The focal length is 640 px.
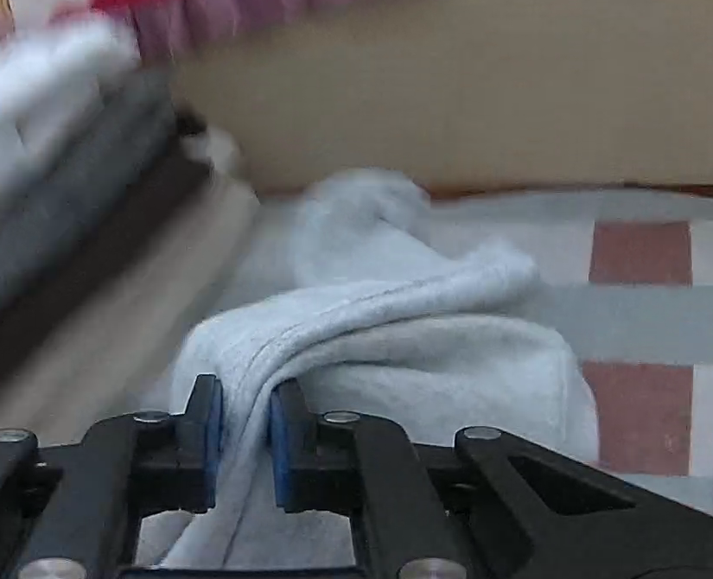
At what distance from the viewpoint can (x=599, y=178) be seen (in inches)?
17.41

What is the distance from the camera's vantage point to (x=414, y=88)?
44.8 centimetres

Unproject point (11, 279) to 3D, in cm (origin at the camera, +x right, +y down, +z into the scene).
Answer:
(-17.2, -0.3, 29.8)

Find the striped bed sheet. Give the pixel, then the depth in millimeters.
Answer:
[640, 337], 327 millimeters

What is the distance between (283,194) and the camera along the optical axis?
53.7 centimetres

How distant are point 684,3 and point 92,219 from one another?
379 millimetres

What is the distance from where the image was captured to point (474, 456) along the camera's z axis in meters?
0.09

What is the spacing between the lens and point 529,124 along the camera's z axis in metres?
0.44

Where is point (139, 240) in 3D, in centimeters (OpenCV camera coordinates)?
(-12.8, -2.9, 37.6)

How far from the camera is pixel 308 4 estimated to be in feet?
1.38

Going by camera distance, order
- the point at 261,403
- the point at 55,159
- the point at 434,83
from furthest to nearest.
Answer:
the point at 434,83 → the point at 55,159 → the point at 261,403

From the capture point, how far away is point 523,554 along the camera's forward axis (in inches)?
2.69

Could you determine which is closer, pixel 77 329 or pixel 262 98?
pixel 77 329

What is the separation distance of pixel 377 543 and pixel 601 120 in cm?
40.9

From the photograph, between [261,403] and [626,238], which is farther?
[626,238]

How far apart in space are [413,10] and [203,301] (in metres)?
0.24

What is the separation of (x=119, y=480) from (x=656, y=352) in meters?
0.30

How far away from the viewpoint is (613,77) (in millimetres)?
391
